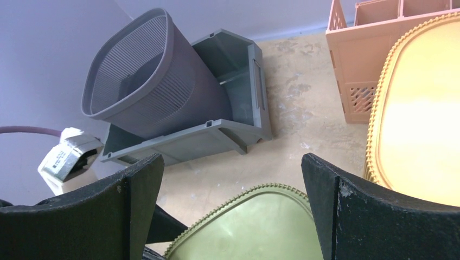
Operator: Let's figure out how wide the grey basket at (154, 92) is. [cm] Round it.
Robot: 24
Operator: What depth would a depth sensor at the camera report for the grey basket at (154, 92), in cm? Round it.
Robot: 43
